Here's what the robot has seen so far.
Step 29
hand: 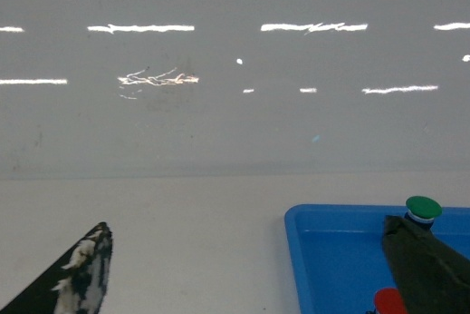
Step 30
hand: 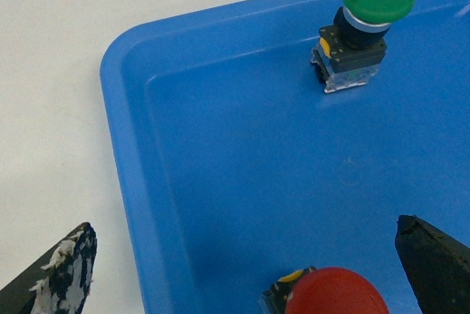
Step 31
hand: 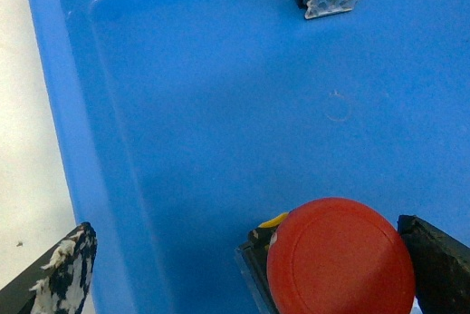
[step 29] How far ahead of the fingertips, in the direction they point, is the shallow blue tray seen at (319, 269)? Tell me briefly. The shallow blue tray seen at (319, 269): 23.3 centimetres.
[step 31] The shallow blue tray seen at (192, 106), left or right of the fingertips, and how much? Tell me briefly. About 2.2 centimetres to the left, I think.
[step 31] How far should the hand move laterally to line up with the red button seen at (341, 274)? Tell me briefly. 2.1 centimetres to the right.
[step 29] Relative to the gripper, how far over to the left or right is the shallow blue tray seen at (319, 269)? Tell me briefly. Roughly 11.3 centimetres to the right.
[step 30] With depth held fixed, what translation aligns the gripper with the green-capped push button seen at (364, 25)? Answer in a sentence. The offset is 6.9 centimetres to the right and 3.0 centimetres up.
